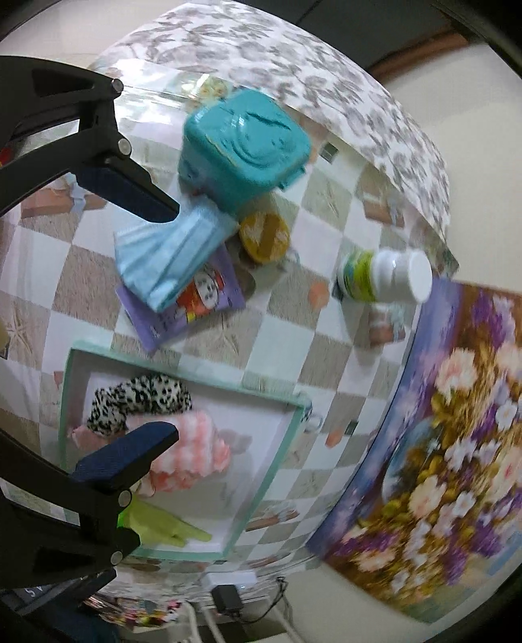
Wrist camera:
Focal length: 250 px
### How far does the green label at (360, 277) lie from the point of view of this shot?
About 23.0 centimeters

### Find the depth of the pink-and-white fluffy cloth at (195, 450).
About 18.9 centimeters

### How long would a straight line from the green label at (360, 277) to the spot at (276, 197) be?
About 11.9 centimeters

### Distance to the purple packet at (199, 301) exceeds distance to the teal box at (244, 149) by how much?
About 7.4 centimeters

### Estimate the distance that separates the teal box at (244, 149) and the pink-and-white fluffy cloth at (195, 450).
About 23.2 centimeters

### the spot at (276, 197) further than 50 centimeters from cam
Nope

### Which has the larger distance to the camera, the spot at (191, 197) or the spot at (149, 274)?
The spot at (191, 197)

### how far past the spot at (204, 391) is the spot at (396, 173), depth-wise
About 6.8 centimeters

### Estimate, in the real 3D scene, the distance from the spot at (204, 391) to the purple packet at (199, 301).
About 8.7 centimeters

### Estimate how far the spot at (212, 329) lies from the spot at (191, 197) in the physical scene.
About 12.7 centimeters

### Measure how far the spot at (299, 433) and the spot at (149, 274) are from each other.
About 24.8 centimeters

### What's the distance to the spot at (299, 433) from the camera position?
About 27.9 centimeters

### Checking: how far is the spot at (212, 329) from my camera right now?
About 22.7 centimeters

